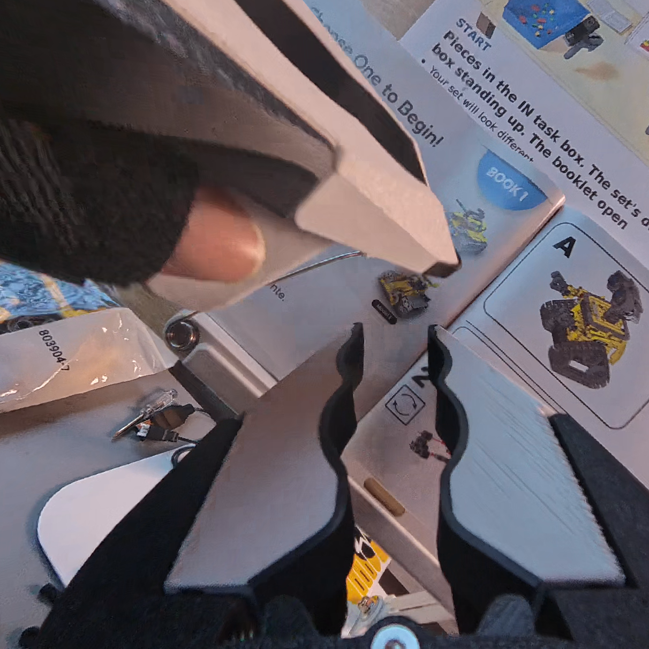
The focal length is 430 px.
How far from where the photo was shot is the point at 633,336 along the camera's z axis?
0.143 metres

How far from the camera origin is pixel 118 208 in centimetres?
7.2

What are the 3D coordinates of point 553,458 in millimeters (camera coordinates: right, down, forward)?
(45, 26, 75)

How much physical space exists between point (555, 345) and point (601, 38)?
0.124 metres

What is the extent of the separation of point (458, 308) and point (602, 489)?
9.8 centimetres

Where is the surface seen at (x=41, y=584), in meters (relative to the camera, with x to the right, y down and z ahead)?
(-0.136, 0.131, 0.228)

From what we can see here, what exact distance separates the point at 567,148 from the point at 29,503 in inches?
12.43

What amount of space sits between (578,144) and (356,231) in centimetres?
12.9

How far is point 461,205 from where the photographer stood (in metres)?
0.165

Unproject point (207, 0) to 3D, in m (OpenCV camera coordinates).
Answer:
(-0.015, -0.045, 0.070)

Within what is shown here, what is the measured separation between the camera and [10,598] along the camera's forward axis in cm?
21.9

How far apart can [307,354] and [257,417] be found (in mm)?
72

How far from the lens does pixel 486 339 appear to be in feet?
0.503

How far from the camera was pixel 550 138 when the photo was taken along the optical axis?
0.539 ft

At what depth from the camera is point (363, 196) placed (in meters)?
0.080

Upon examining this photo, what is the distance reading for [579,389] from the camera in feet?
0.472

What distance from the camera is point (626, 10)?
167 mm
